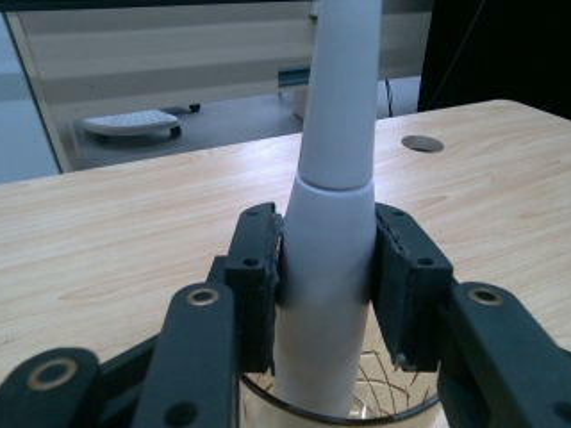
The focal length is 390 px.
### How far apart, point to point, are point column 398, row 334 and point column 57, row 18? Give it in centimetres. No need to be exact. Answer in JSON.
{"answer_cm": 126}

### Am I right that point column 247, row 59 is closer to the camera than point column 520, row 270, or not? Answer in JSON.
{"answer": false}

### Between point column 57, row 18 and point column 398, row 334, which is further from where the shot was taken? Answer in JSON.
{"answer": "point column 57, row 18"}

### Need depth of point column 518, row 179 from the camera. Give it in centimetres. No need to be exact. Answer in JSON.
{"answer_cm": 40}

